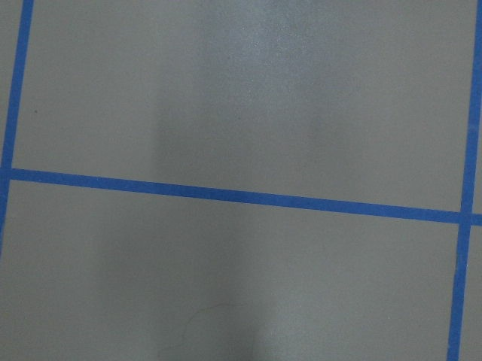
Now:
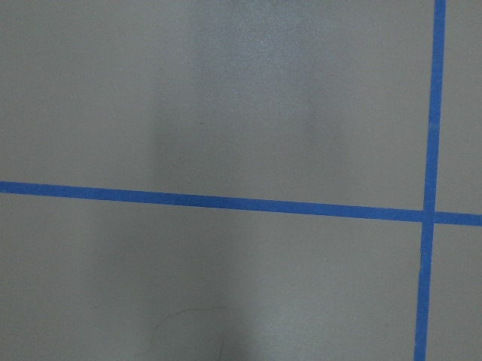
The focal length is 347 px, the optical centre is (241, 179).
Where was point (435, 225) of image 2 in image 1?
[472, 227]
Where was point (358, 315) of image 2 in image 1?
[391, 315]
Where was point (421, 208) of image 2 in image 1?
[457, 210]
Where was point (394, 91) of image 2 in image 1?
[433, 91]
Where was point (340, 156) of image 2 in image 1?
[377, 154]
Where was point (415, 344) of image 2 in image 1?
[448, 346]
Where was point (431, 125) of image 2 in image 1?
[470, 126]
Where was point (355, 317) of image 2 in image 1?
[387, 316]
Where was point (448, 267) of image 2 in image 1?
out of view
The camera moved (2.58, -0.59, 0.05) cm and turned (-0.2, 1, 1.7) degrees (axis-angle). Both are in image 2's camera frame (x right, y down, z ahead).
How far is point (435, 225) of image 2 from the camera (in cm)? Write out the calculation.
In image 1: (472, 227)
Lens distortion: small
With the camera's turn undone = (472, 227) rotated by (0.2, -1, -1.7) degrees = (465, 219)
Shift in x = 465 − 435 = 30 px
Pixels from centre = 465 − 241 = 224 px
Depth = (focal length × move right − pixels from centre × move ahead) ÷ shift = (347 × 2.58 − 224 × 0.05) ÷ 30 = (895.26 − 11.2) ÷ 30 = 884.06 ÷ 30 = 29.5 cm
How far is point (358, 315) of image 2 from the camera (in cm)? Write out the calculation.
In image 1: (391, 315)
Lens distortion: small
With the camera's turn undone = (391, 315) rotated by (0.2, -1, -1.7) degrees = (388, 308)
Shift in x = 388 − 358 = 30 px
Pixels from centre = 388 − 241 = 147 px
Depth = (focal length × move right − pixels from centre × move ahead) ÷ shift = (347 × 2.58 − 147 × 0.05) ÷ 30 = (895.26 − 7.35) ÷ 30 = 887.91 ÷ 30 = 29.6 cm
